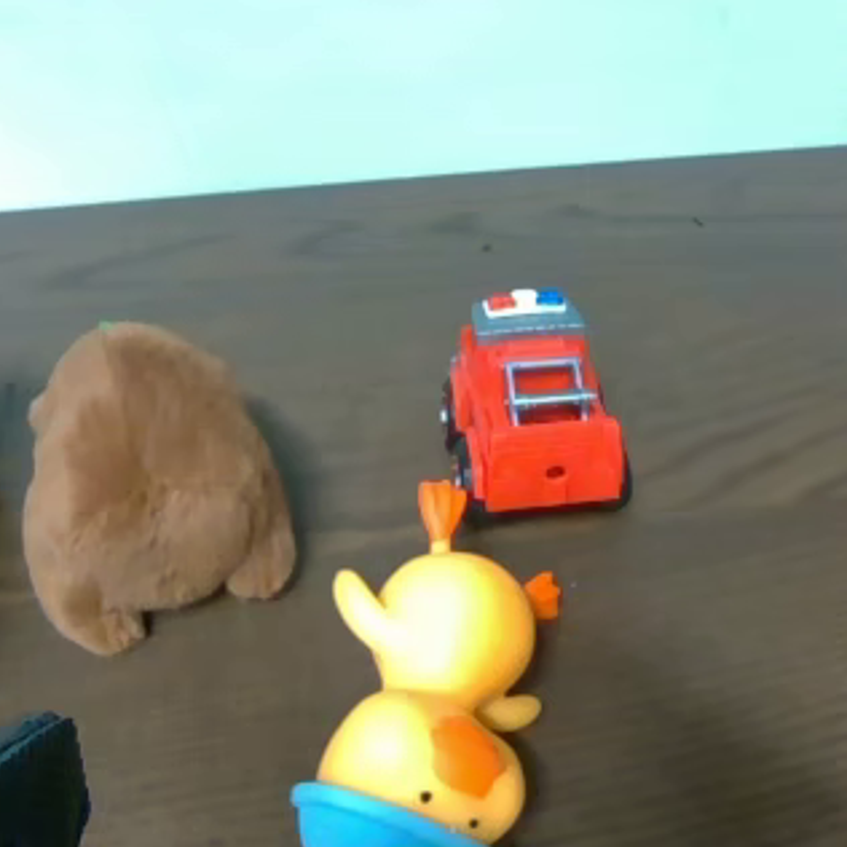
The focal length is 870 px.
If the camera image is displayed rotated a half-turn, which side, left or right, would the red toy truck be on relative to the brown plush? left
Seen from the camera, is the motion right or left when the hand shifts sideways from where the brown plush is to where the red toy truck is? right
